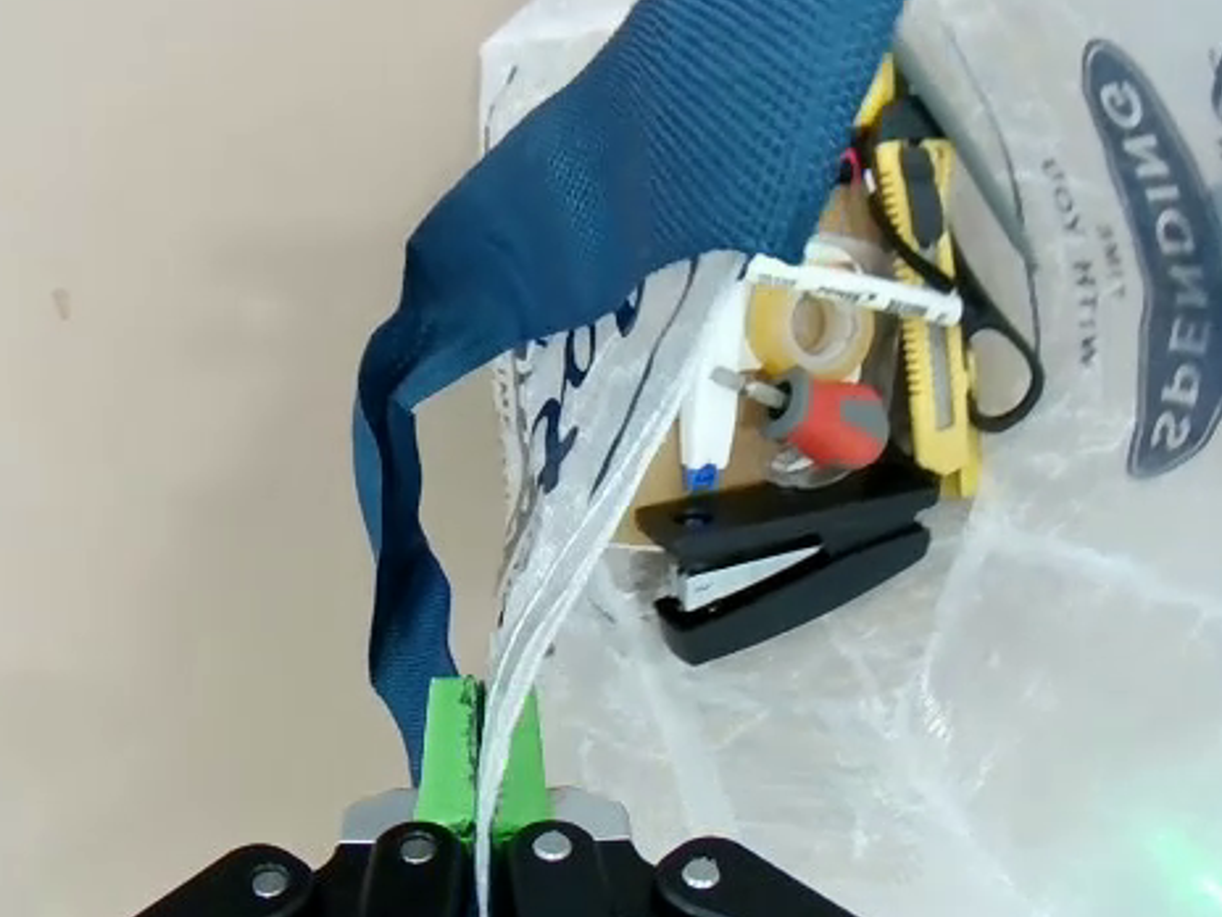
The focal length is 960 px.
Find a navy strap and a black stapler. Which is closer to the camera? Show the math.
Navy strap: at (699, 135), depth ≈ 11.5 cm
Black stapler: at (770, 557), depth ≈ 33.9 cm
Depths: 11.5 < 33.9
Answer: navy strap
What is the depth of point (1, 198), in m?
0.348
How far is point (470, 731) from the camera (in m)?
0.139
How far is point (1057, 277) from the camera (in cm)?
28.7
